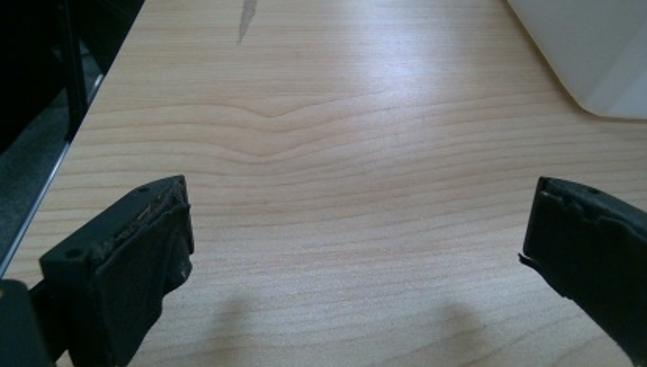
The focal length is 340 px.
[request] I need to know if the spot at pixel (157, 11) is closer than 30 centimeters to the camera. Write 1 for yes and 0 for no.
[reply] 1
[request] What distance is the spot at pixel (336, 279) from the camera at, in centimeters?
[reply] 11.9
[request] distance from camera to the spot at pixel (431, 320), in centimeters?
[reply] 11.1
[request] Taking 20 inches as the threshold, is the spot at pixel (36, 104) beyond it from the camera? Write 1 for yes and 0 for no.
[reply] 1
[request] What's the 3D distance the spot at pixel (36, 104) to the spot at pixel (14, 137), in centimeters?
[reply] 12.0
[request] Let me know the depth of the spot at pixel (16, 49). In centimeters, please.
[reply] 90.4
